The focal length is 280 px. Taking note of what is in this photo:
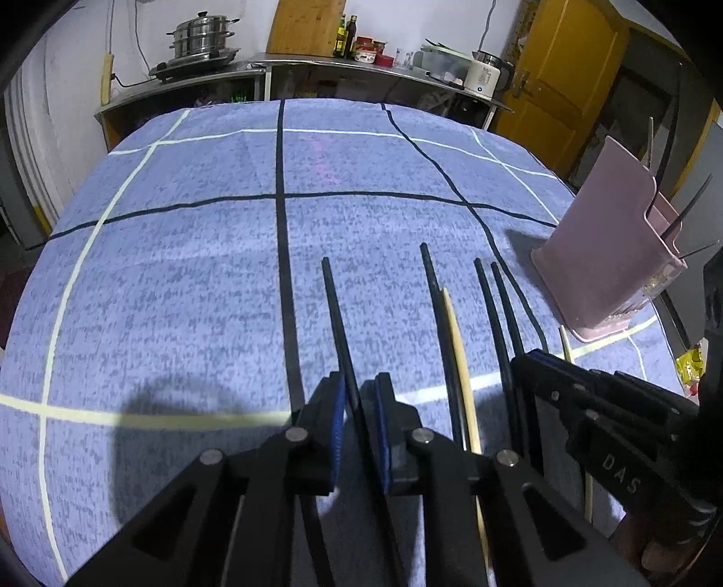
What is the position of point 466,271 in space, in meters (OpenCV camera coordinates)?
(0.075, -0.027, 0.181)

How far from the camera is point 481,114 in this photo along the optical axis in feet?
3.392

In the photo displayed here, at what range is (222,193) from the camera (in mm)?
183

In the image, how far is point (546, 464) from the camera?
11.3 centimetres

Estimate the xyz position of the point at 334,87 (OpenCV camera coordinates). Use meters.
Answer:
(-0.114, -1.095, 1.041)

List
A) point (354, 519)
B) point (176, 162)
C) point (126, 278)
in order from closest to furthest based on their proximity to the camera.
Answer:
point (354, 519) → point (126, 278) → point (176, 162)

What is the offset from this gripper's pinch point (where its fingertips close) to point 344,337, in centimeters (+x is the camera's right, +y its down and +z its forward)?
(-0.6, -2.1, 0.7)

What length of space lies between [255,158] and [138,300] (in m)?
0.171

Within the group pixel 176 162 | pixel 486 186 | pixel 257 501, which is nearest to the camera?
pixel 257 501

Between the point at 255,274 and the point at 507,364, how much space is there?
15.5 cm

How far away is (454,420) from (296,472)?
0.086 meters

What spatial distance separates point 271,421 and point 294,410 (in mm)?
11

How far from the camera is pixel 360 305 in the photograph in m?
0.149

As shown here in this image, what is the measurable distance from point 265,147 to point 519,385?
11.66 inches

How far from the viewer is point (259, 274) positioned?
148 millimetres

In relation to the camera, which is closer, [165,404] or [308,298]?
[165,404]

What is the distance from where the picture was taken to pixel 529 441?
0.394 ft

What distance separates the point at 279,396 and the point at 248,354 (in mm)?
25

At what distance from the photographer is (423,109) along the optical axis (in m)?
1.177

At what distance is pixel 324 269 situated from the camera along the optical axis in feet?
0.521

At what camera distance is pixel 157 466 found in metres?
0.083

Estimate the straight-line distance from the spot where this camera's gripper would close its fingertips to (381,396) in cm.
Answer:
2.9

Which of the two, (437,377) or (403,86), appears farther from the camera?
(403,86)

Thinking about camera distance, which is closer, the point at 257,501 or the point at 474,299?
the point at 257,501

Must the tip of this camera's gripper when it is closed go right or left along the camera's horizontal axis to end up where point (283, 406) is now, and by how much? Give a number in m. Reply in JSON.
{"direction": "left", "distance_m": 0.032}

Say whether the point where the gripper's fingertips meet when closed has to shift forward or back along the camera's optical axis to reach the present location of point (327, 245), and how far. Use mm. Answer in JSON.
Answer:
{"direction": "forward", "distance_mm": 39}

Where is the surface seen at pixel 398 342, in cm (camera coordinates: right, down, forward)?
(2.1, 1.7, 14.1)
